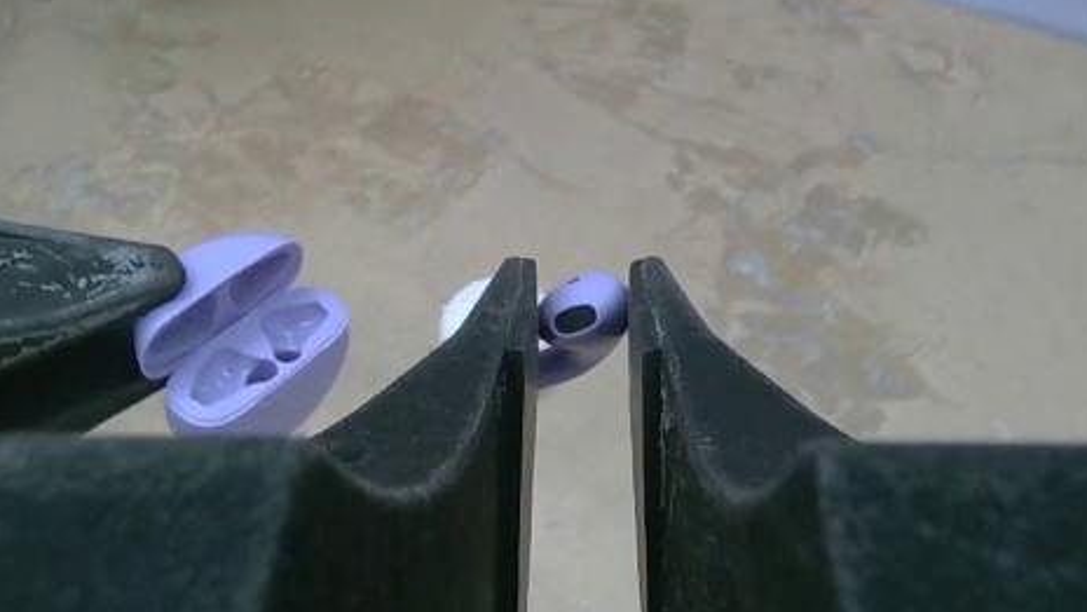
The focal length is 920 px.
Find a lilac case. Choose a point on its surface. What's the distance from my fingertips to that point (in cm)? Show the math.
Where the fingertips would meet: at (584, 279), depth ≈ 15.0 cm
Lilac case: at (251, 350), depth ≈ 22.1 cm
Ahead = object depth − fingertip depth = 22.1 − 15.0 = 7.1 cm
Right of the fingertips ≈ -8.1 cm
Down from the fingertips ≈ 2.5 cm
Total distance = √(ahead² + right² + down²) = √(7.1² + (-8.1)² + 2.5²) = 11.1 cm
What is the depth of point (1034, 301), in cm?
41.1
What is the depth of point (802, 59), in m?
0.519
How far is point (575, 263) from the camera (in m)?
0.421
